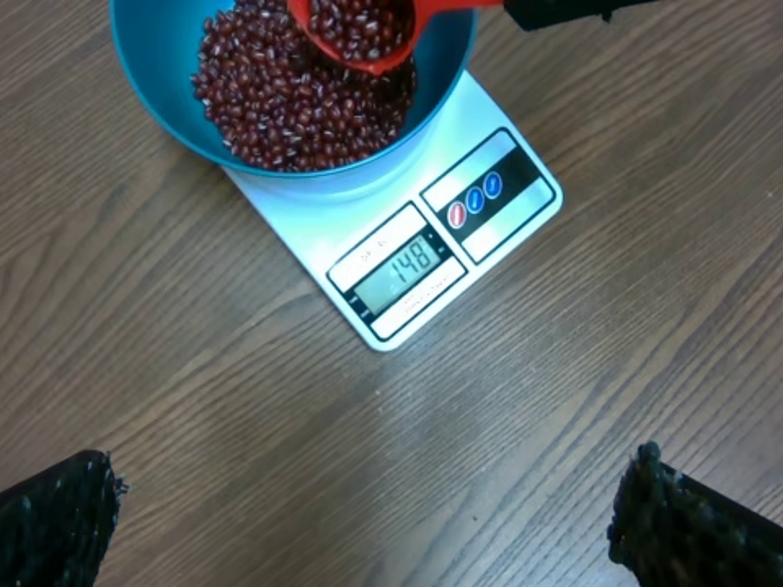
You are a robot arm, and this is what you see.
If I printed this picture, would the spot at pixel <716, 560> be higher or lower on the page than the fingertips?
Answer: lower
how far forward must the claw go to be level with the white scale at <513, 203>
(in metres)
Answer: 0.243m
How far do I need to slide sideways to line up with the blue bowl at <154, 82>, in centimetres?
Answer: left by 10.5cm
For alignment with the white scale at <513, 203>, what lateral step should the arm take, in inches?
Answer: right by 3.3in
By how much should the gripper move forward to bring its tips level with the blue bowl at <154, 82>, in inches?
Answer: 7.8in
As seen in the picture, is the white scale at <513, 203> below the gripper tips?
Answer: no
